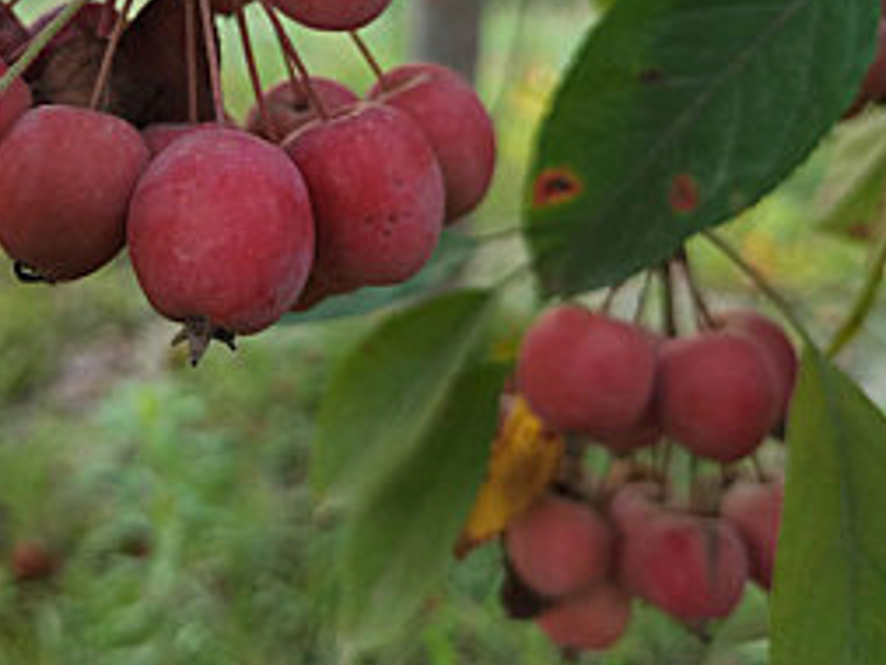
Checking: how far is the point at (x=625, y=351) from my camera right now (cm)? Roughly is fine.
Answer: approximately 32cm
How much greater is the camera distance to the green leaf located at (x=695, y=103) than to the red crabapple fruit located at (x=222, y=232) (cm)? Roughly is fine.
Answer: approximately 6cm
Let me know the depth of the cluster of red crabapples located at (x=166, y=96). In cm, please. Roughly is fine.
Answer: approximately 24cm
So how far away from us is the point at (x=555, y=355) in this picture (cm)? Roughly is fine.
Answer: approximately 32cm
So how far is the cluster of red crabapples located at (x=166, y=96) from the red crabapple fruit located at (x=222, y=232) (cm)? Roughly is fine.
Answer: approximately 3cm
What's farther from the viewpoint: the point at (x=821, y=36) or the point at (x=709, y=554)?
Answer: the point at (x=709, y=554)
